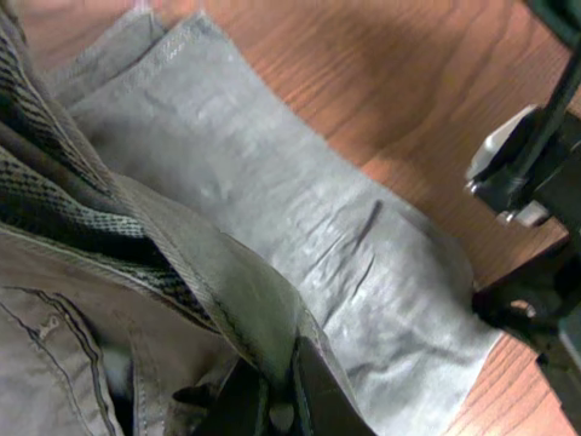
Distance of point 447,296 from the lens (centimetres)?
25.1 cm.
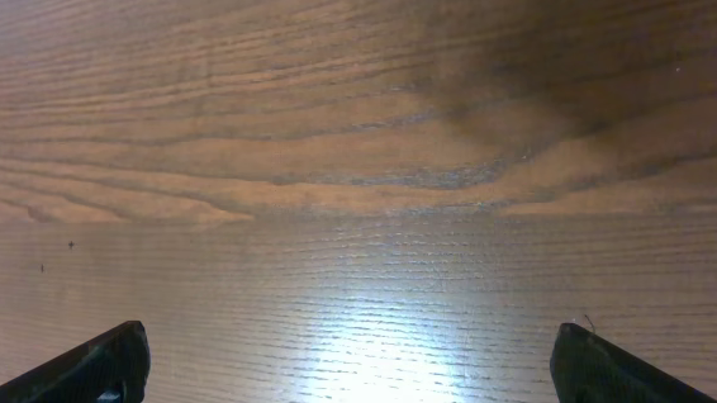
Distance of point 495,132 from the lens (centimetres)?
20.1 cm.
